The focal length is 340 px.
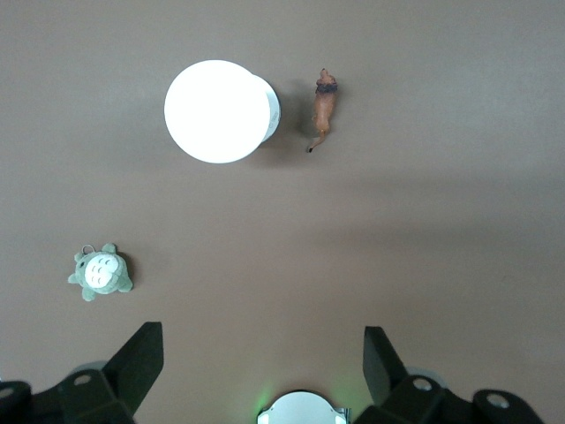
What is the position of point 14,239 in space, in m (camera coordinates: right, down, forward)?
(-0.527, 0.047, 0.660)

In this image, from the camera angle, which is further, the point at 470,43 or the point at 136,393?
the point at 470,43

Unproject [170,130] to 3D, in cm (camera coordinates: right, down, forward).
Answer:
(-12.6, -9.4, 37.4)

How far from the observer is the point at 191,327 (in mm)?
695

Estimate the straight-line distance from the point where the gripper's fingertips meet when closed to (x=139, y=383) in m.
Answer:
0.06

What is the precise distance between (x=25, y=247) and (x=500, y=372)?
988mm

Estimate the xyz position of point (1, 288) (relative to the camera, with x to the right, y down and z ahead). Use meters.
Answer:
(-0.573, 0.146, 0.685)

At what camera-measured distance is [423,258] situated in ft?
2.12

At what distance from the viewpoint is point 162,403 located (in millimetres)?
742

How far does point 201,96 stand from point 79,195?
40.6 cm

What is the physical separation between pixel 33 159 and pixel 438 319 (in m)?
0.83

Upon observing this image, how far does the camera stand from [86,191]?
634 mm

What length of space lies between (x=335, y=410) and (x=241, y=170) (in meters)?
0.54

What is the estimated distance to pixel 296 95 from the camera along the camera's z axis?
587 millimetres

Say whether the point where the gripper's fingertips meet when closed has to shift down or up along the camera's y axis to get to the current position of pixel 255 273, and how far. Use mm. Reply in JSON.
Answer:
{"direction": "down", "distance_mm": 49}

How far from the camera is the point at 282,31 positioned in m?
0.56

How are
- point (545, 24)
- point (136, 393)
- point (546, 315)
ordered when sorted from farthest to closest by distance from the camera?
point (546, 315) → point (545, 24) → point (136, 393)

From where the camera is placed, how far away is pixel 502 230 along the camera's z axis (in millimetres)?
629

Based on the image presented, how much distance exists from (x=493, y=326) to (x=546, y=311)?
0.338 ft

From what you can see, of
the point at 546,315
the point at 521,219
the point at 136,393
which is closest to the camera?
the point at 136,393

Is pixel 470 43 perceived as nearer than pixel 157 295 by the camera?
Yes

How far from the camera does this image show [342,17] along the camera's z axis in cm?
55.7

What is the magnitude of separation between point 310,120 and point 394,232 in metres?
0.26

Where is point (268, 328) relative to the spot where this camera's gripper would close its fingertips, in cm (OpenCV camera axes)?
(-2.3, 16.4, 52.5)

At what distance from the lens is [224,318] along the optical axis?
2.258 ft

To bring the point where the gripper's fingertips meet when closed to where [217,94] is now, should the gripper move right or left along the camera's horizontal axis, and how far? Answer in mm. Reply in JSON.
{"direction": "left", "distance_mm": 64}

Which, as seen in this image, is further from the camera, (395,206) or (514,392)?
(514,392)
